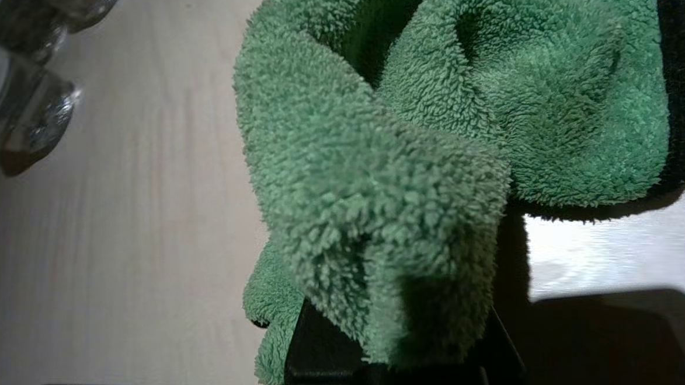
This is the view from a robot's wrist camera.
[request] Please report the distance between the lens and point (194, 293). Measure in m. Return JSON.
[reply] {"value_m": 0.177}
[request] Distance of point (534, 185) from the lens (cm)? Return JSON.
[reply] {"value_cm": 10.4}
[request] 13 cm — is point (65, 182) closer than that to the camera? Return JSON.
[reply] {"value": false}
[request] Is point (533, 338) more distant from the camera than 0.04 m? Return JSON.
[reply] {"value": true}
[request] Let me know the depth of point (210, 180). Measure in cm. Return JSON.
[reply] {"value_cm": 18.9}
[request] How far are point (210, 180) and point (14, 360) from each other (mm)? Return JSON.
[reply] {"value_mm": 189}
